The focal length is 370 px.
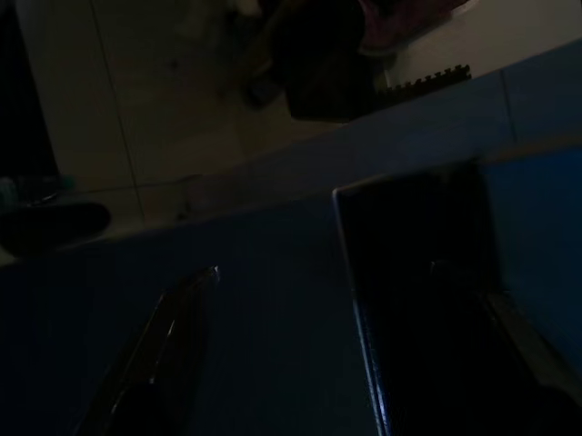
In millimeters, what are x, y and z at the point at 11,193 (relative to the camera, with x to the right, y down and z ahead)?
(-532, -38, 684)

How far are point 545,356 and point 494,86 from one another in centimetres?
59.0

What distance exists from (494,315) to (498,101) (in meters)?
0.576

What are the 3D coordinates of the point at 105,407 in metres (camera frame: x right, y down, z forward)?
(-0.033, 0.034, 0.063)

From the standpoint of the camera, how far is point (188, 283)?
0.095m

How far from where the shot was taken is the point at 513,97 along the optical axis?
53.6 cm

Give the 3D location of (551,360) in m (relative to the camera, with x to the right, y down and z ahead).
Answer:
(0.048, 0.027, 0.067)

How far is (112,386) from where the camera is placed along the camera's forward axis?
2.60 inches

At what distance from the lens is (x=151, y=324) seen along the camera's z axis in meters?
0.079

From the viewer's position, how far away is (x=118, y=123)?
2.958ft

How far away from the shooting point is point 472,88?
0.569m

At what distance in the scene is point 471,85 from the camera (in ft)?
1.869

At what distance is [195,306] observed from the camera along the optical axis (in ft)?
0.301

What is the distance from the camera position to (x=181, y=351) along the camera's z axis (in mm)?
79

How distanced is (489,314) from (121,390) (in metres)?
0.075
